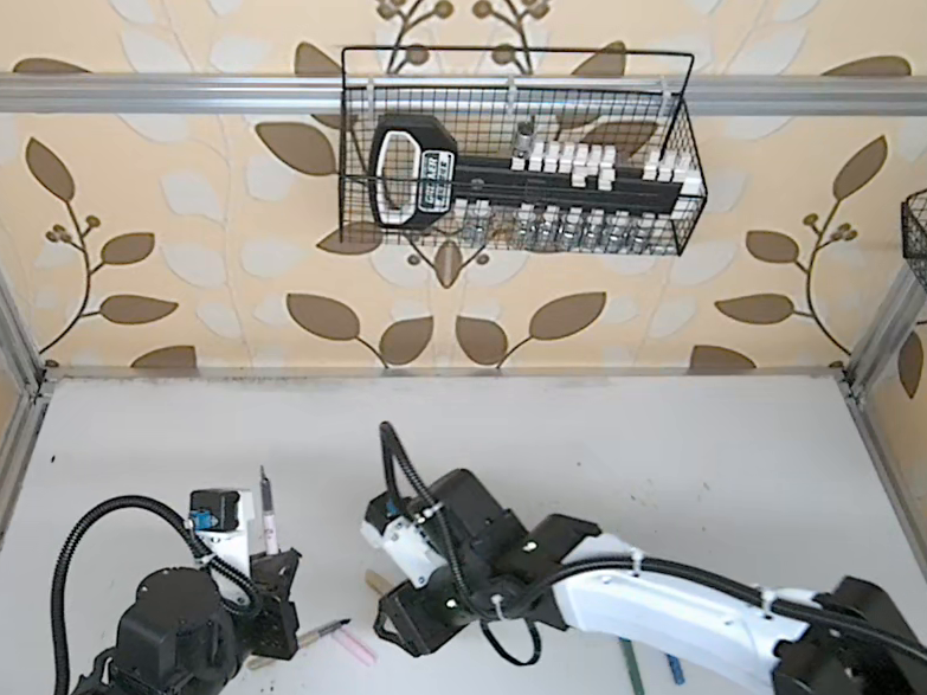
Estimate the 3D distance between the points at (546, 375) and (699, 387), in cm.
21.4
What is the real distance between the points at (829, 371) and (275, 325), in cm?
78.8
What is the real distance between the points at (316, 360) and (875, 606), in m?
0.86
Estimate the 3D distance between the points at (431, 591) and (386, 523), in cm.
7.4
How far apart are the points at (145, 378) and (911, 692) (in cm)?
100.0
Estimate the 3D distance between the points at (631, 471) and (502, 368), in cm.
25.1
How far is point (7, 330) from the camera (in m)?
1.19
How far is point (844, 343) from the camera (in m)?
1.22
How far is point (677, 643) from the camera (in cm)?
57.1
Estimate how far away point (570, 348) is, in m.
1.23
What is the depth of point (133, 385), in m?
1.22
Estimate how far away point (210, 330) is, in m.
1.21
